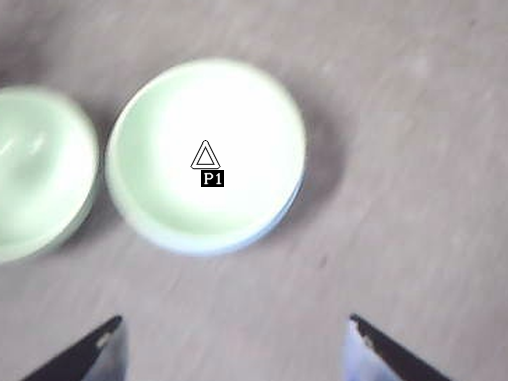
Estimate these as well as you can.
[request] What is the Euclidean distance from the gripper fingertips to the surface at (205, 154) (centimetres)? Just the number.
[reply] 37
